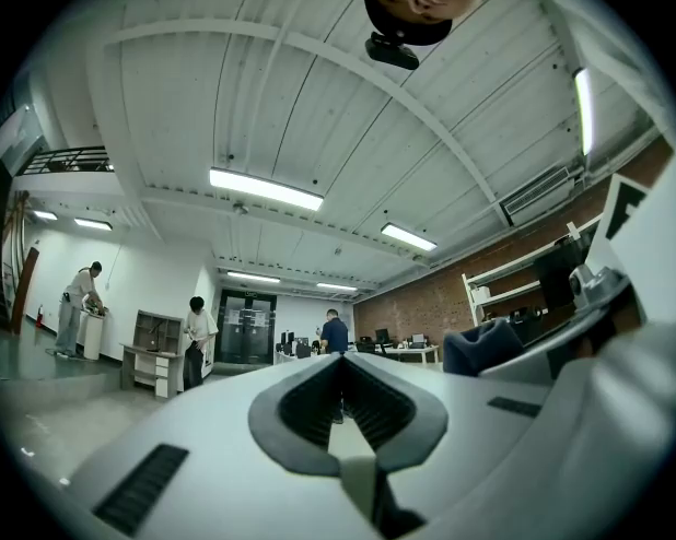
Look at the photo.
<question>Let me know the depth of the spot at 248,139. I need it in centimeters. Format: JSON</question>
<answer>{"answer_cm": 109.5}</answer>
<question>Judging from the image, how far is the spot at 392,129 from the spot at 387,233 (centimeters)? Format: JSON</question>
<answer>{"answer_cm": 129.3}</answer>
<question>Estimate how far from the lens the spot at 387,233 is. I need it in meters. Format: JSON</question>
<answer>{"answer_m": 2.222}</answer>
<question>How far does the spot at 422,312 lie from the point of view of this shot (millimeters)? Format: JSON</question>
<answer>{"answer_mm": 3716}</answer>
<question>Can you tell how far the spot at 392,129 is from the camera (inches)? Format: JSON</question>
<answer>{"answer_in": 50.0}</answer>
